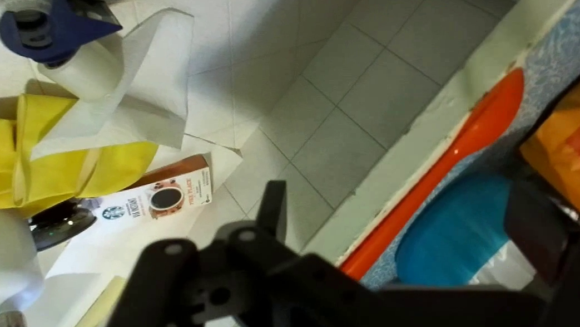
the blue container located at (452,229) distance to camera: 23.0 centimetres
the spot at (574,314) vs the orange spoon located at (437,176) closest: the spot at (574,314)
camera proximity the shelf lip located at (444,112) vs the spot at (166,175): the shelf lip located at (444,112)
range to the spot at (160,129): 50.5 centimetres
depth separation the spot at (17,104) to the spot at (244,194): 23.3 centimetres
camera range to the spot at (355,30): 61.0 centimetres
the spot at (373,174) range from camera: 22.0 centimetres
line length the orange spoon located at (437,176) to the blue container located at (452,229): 3.8 centimetres
